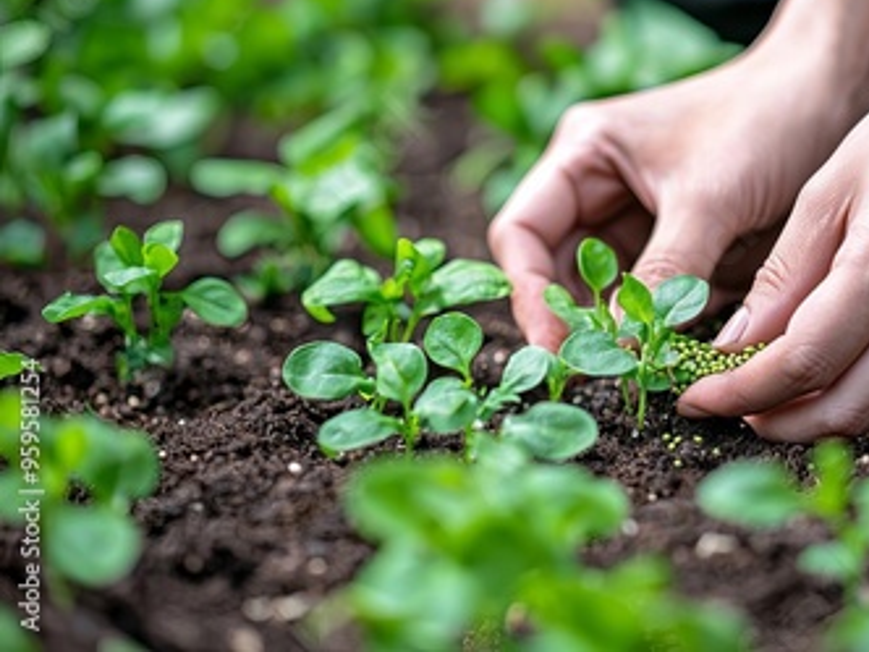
### Bigger in real life: the small sprout at (435, 394) or the green leaf at (160, 116)? Answer in JSON.
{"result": "small sprout"}

### distance from camera to the small sprout at (435, 394), in cm? Answer in JSON.
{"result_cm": 69.8}

